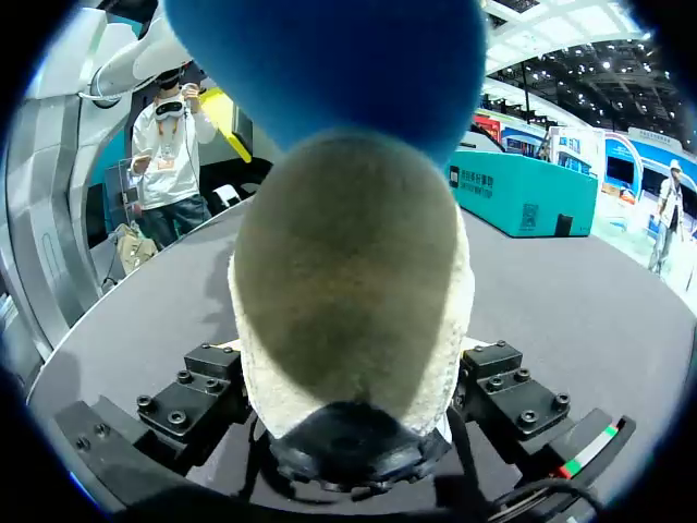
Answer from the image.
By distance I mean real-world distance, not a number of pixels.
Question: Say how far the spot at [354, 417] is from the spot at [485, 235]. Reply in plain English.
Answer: Measured point to point, the spot at [354, 417] and the spot at [485, 235] are 36.9 cm apart.

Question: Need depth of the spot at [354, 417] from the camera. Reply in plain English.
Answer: By my estimate, the spot at [354, 417] is 4.6 cm from the camera.

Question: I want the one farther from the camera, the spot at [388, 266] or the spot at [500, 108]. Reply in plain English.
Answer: Comparing the spot at [388, 266] with the spot at [500, 108], the object at greater depth is the spot at [500, 108].

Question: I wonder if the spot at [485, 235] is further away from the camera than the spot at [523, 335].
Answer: yes

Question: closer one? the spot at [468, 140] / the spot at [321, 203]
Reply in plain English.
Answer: Looking at the spot at [468, 140] and the spot at [321, 203], what sits nearer the lens is the spot at [321, 203].

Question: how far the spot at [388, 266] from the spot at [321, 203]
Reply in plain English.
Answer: Straight-line distance, the spot at [388, 266] to the spot at [321, 203]: 1.9 cm.

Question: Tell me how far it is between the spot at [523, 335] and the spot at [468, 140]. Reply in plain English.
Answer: The straight-line distance between the spot at [523, 335] and the spot at [468, 140] is 285.2 cm.

